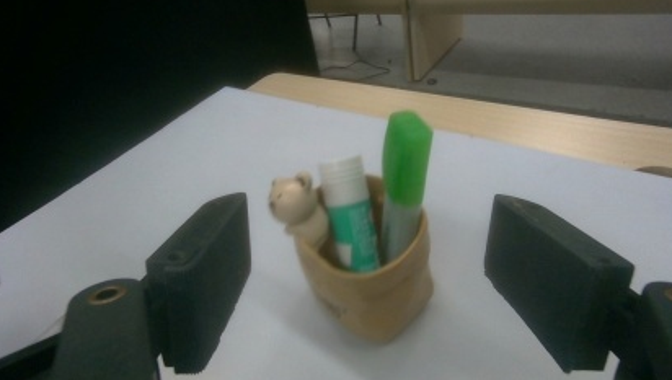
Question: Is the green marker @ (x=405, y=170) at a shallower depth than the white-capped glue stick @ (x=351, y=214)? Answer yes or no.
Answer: Yes.

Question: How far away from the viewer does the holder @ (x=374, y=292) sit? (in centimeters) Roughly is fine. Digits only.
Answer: 18

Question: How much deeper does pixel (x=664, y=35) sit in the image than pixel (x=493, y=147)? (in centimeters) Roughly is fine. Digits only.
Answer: 130

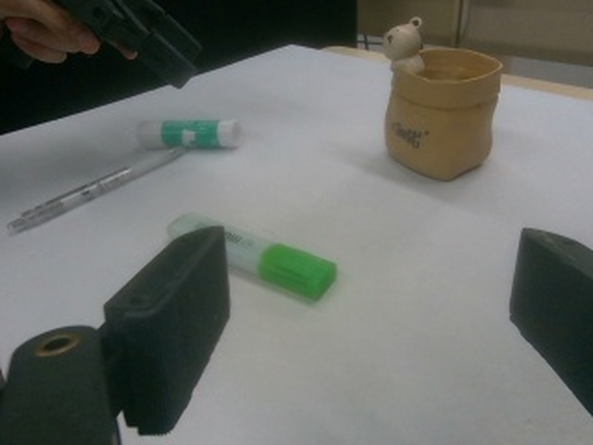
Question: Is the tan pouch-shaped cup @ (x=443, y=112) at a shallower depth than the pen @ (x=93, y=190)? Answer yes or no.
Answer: Yes.

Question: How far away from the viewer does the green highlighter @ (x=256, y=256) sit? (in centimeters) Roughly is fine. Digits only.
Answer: 24

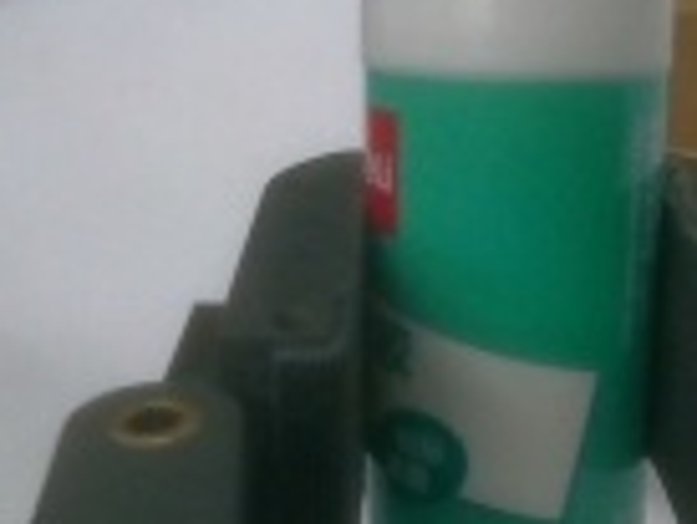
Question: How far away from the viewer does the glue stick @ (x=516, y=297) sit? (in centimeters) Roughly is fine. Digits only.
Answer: 8

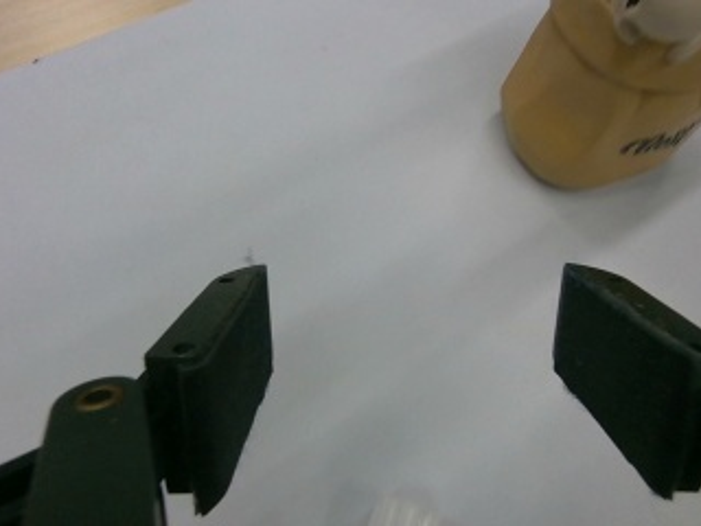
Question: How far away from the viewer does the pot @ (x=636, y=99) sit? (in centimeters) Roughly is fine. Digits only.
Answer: 16

